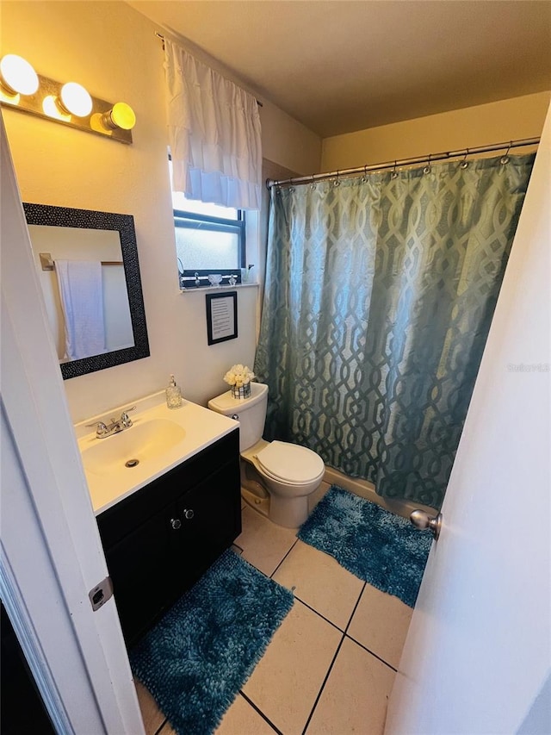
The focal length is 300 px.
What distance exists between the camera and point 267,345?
6.90 ft

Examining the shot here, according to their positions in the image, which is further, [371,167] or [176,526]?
[371,167]

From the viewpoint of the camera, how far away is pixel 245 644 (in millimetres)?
1244

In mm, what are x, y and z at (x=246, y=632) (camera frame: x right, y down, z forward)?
(-125, 1145, 1282)

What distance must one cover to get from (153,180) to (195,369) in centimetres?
94

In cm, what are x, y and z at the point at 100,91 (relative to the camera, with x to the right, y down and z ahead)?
(-66, -104, 112)

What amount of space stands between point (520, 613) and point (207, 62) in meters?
2.06

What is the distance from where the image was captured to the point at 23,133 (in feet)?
3.17

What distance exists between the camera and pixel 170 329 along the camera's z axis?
1.55m

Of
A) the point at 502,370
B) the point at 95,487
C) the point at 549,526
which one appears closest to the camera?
the point at 549,526

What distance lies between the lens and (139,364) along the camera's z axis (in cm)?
145

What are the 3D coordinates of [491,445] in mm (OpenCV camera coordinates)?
(356, 128, 490)

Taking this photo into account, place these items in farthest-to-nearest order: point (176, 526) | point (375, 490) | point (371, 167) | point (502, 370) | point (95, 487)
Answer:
point (375, 490)
point (371, 167)
point (176, 526)
point (95, 487)
point (502, 370)

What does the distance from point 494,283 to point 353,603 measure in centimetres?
165

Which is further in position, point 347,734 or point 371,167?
point 371,167

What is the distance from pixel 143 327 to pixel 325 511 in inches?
61.1

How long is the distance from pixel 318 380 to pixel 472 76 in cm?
175

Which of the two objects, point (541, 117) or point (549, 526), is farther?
point (541, 117)

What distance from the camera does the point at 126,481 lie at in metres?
1.05

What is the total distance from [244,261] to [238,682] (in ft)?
6.92

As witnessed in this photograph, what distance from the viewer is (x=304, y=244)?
1.85 metres

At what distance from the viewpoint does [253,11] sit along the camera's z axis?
111 centimetres

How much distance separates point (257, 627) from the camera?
1.30m
